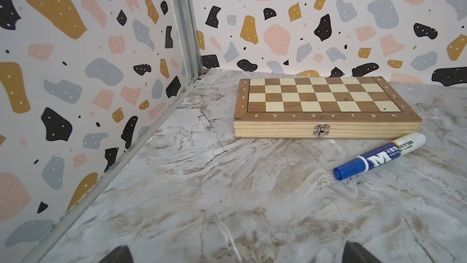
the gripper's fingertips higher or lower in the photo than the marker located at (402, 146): lower
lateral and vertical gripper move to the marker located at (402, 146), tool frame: right 7.6 in, down 1.4 in
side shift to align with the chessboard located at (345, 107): right 5.8 in
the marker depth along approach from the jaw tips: 6.1 in
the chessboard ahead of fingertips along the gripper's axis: 8.5 in
